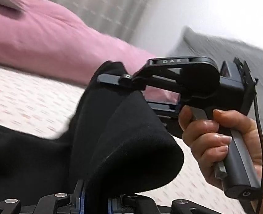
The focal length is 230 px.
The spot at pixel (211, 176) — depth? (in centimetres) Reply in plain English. The estimated depth of the spot at pixel (211, 176) from the camera is 20.7 cm.
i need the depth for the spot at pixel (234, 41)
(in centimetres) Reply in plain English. The spot at pixel (234, 41) is at a depth of 153.7 cm.
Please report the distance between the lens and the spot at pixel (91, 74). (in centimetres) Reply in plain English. The distance from the camera to the spot at pixel (91, 74) is 79.9 cm.
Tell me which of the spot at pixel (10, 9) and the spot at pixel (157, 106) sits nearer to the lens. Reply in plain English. Looking at the spot at pixel (10, 9) and the spot at pixel (157, 106), what sits nearer the lens is the spot at pixel (157, 106).
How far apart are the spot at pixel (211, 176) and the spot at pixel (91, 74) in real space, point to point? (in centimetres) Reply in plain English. Taking depth into account, the spot at pixel (211, 176) and the spot at pixel (91, 74) are 65.6 cm apart.
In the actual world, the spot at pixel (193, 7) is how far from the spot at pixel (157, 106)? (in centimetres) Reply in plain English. From the spot at pixel (193, 7) to the spot at pixel (157, 106) it is 208.0 cm.
